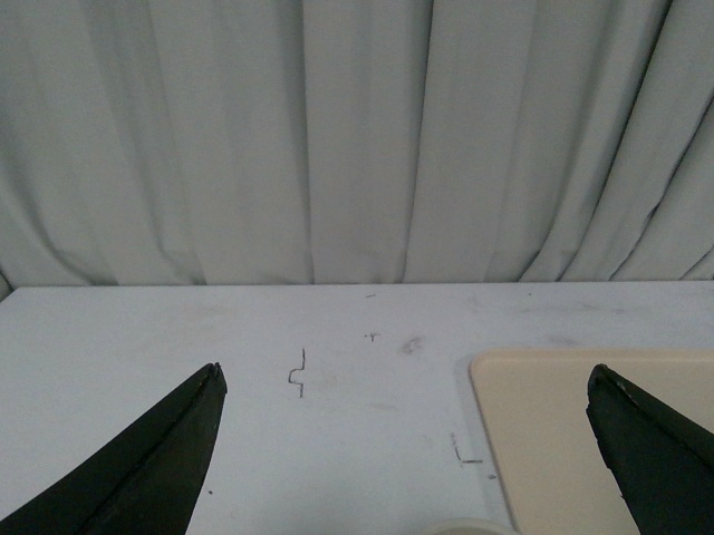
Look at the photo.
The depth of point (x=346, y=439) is 39 cm.
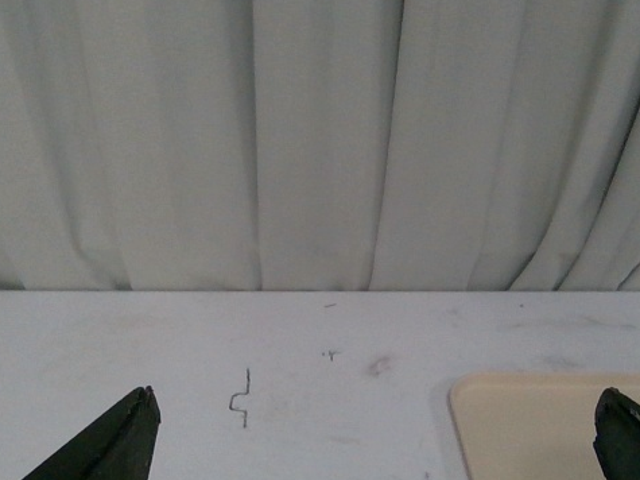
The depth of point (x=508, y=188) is 52 cm.
